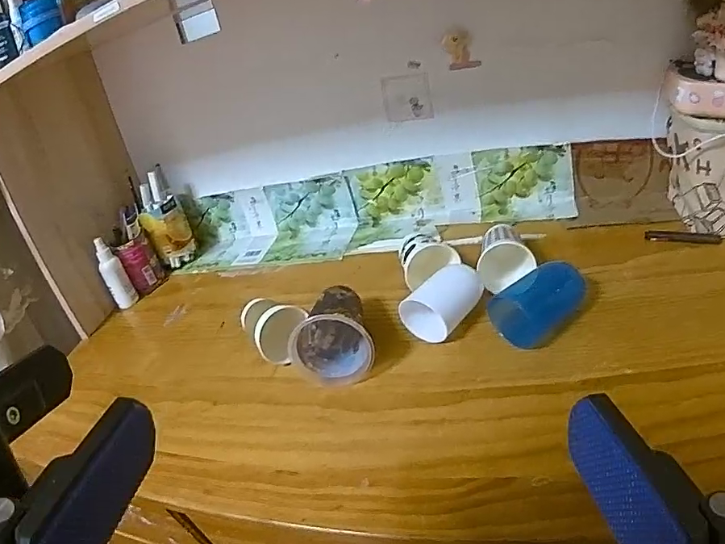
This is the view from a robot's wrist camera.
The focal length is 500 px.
Quick check: is the white cup located at (447, 296) too wide for fingers that open to 0.02 metres? Format: JSON
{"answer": true}
Which way, right or left, should the blue cup located at (532, 307) be shifted to be centred horizontally in the image? Format: JSON
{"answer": "left"}
Looking through the camera, how would the white cup located at (447, 296) have to move, left/right, up/down and forward/back, to end up at the blue cup located at (532, 307)? I need it in meters. A rough figure will do. Count right and up and forward as positive. Format: JSON
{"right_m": 0.08, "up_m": -0.01, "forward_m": -0.06}
